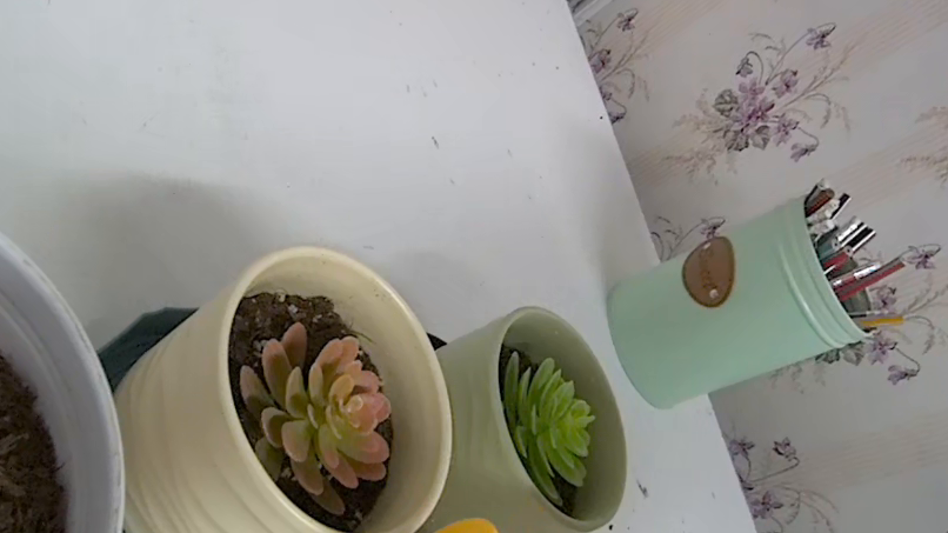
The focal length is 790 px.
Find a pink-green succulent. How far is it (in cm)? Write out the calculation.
Pixel: (315, 413)
Edges: (273, 340), (357, 485)
Size in the image = sqrt((357 - 273)**2 + (485 - 340)**2) = 168 px
True size ~ 5.7 cm
Distance from the camera = focal length * true size / size in the image = 790 * 5.7 / 168 = 26.8 cm
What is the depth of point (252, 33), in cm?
46.2
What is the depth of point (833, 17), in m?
0.732
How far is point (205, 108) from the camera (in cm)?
41.6
